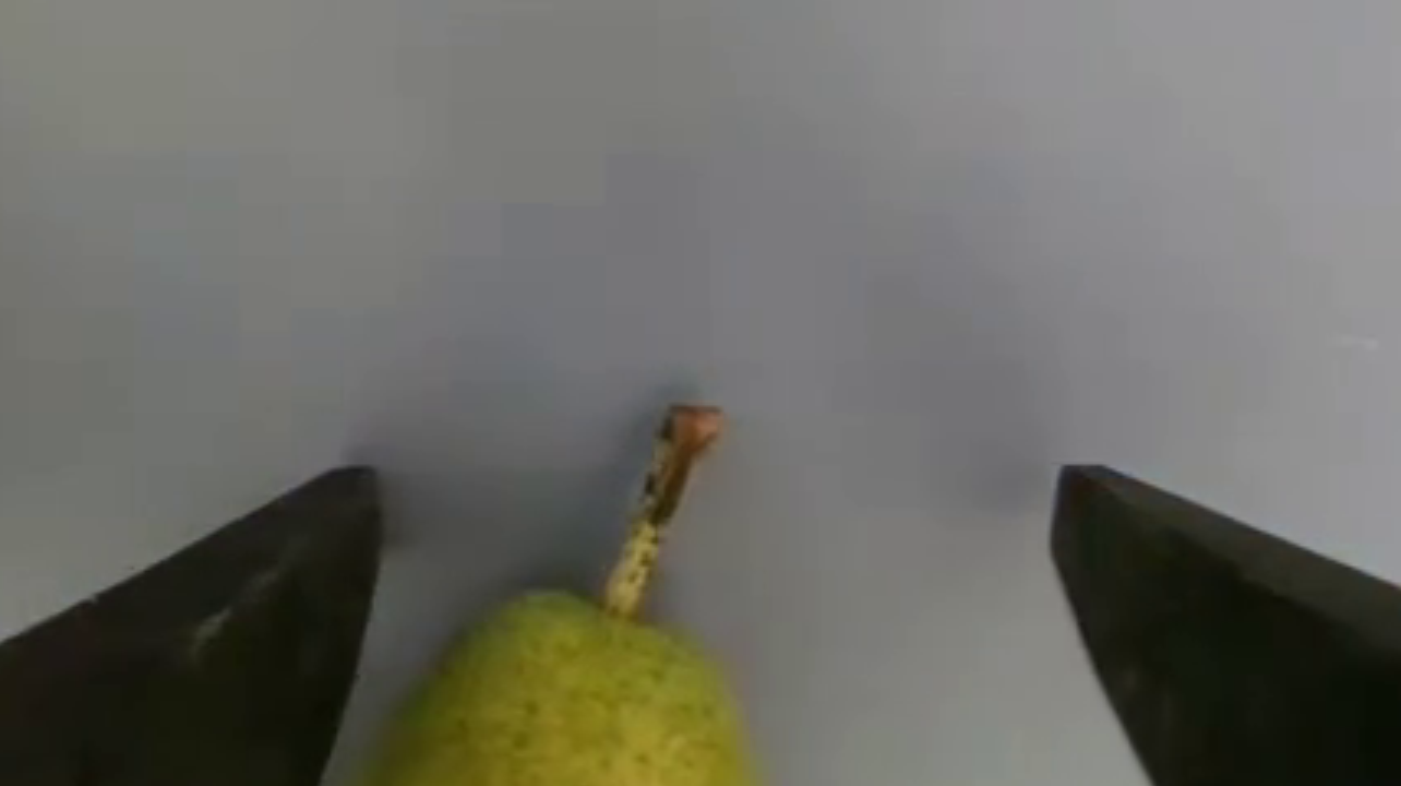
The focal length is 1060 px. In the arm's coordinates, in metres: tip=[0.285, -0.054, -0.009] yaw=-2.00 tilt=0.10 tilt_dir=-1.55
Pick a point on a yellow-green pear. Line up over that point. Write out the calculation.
Yellow-green pear: pixel (545, 781)
Where the gripper would land: (712, 505)
Offset right in the image ~ -0.018 m
Offset up in the image ~ -0.018 m
Image right, in the arm's axes = (cos(yaw), sin(yaw)) = (cos(-2.00), sin(-2.00)) = (-0.416, -0.909)
Image up, in the arm's axes = (-sin(yaw), cos(yaw)) = (0.909, -0.416)
Move = offset right * image right + offset up * image up = -0.018 * (-0.416, -0.909) + (-0.018) * (0.909, -0.416) = (-0.009, 0.024) m
Target = tip + move = (0.285, -0.054) + (-0.009, 0.024) = (0.276, -0.030) m
Distance to move = sqrt((-0.009)**2 + 0.024**2) = 0.026 m
Lined up before the move (within 0.02 m)? 0.026 >= 0.02, so no
